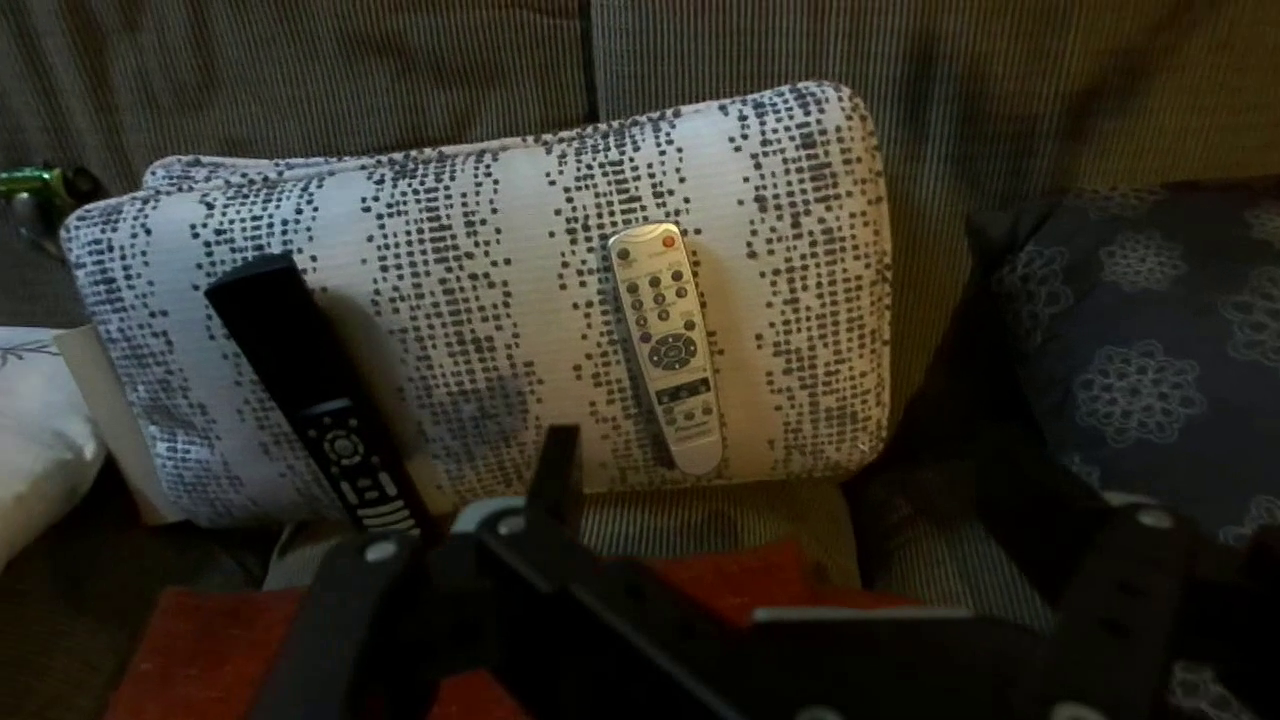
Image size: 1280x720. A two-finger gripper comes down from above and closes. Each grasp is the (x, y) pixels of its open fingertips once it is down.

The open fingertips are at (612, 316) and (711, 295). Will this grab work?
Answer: Yes

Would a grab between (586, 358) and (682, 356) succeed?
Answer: No

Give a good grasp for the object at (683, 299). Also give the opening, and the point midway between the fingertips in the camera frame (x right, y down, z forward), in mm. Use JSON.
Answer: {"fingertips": [[620, 351], [720, 323]], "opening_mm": 66, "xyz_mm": [16, -18, 463]}

